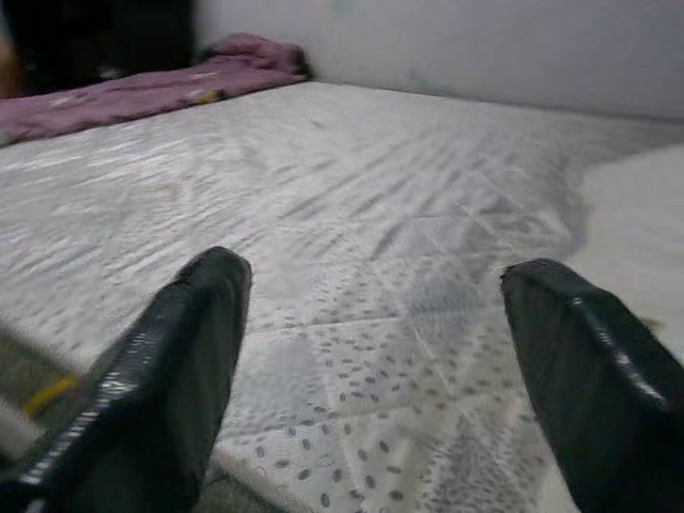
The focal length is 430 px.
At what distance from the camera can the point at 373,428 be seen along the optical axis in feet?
0.995

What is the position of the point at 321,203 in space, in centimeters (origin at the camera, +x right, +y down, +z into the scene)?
(-2.9, -6.9, 63.4)

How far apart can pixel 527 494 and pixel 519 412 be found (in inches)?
2.59

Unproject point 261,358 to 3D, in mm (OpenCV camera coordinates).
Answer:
(-65, 87, 354)

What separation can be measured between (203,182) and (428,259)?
394mm

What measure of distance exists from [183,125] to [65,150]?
0.847ft

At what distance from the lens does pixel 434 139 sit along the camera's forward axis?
95.4cm

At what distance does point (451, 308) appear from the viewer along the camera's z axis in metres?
0.430

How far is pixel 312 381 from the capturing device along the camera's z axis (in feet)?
1.104

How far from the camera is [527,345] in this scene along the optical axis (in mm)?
92

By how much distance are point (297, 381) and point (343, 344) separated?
0.057 metres

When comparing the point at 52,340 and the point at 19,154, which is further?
the point at 19,154

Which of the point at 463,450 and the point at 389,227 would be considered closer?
the point at 463,450

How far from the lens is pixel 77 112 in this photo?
1030 mm

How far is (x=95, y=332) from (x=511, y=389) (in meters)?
0.352

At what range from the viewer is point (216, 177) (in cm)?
71.6

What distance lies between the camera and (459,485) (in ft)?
0.885

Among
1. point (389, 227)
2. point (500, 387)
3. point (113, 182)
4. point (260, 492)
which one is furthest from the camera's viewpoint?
point (113, 182)

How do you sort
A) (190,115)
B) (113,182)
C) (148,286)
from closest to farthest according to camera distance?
(148,286), (113,182), (190,115)

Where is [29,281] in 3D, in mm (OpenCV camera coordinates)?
(-319, 31, 444)

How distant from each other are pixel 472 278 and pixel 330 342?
7.58 inches

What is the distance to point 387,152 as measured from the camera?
864 mm

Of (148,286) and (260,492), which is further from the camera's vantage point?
(148,286)
